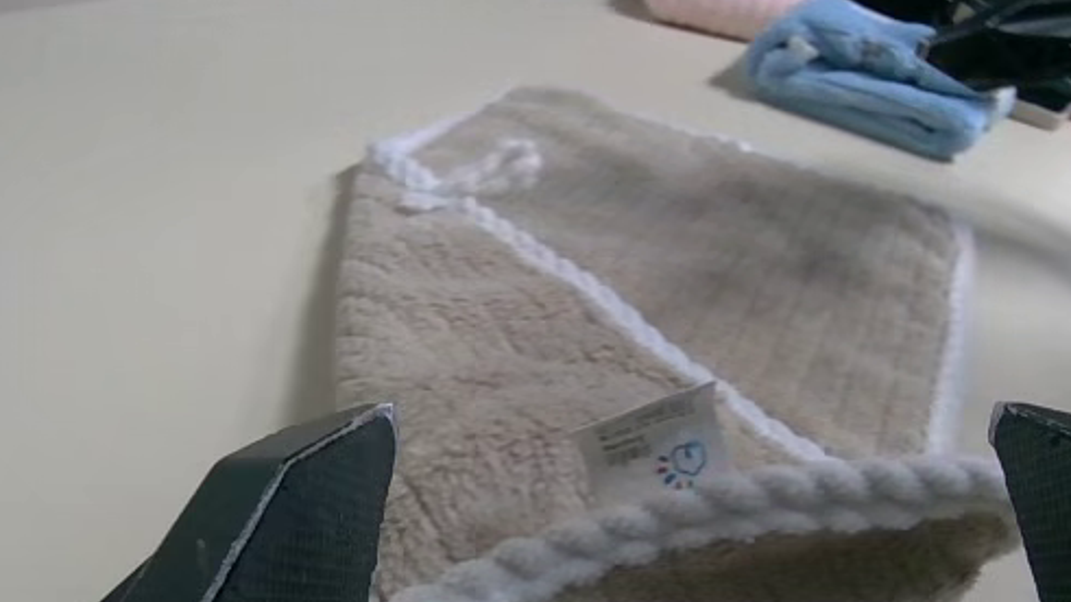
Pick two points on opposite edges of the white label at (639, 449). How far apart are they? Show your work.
True size ≈ 2.6 cm
Endpoints: (584, 464), (719, 429)
Size in pixels = sqrt((719 - 584)^2 + (464 - 429)^2) = 139 px
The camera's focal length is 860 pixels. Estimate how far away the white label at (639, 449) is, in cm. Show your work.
Depth = focal length * true size / size in pixels = 860 * 2.6 / 139 = 16.1 cm
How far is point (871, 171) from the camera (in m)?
0.432
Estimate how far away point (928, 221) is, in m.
0.378
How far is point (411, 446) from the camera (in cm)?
18.2
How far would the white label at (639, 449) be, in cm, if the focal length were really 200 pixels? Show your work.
Depth = focal length * true size / size in pixels = 200 * 2.6 / 139 = 3.7 cm
